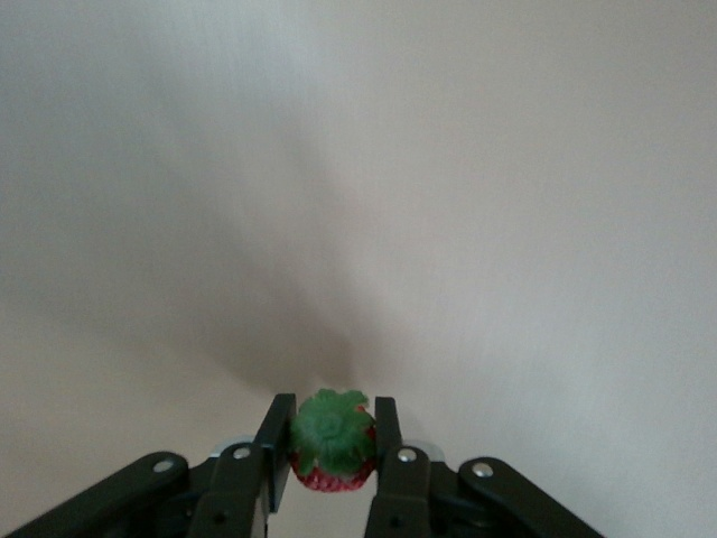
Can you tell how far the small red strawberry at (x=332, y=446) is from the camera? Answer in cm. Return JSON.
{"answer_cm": 12.6}

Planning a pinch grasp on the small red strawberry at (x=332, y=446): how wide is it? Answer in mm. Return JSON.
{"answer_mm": 26}

